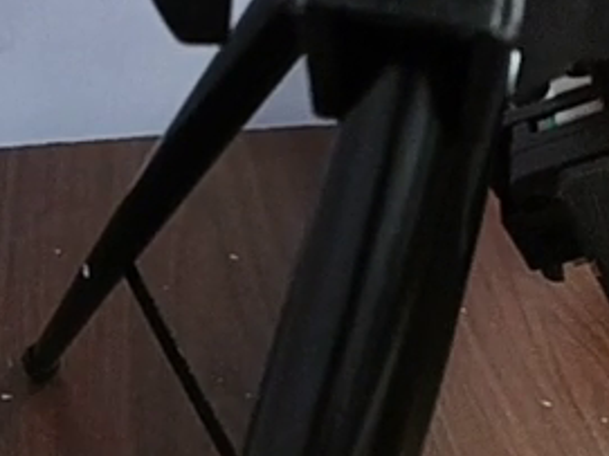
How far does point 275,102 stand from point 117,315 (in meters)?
0.25

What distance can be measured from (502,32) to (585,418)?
1.104 ft

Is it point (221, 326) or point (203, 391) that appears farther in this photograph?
point (221, 326)

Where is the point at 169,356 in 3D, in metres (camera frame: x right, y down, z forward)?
(-0.068, 0.066, 0.378)

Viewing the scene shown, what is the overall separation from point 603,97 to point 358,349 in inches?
2.55

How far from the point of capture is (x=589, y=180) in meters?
0.17

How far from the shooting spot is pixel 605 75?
10.5 centimetres

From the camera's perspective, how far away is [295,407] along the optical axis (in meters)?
0.07

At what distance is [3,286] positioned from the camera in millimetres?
413

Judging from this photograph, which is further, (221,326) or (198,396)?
(221,326)

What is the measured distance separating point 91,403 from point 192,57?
32.6cm

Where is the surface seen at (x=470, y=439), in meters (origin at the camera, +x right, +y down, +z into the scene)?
(0.079, 0.101, 0.345)

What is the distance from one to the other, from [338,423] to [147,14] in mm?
539

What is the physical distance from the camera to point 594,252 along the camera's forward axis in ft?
0.54

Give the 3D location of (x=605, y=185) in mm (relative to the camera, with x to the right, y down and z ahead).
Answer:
(69, -9, 164)

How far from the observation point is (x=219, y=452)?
1.092 feet

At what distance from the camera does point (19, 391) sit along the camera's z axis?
350 mm

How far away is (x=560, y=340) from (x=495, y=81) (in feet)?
1.20

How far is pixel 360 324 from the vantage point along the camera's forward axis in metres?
0.07

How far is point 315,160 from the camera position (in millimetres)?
541
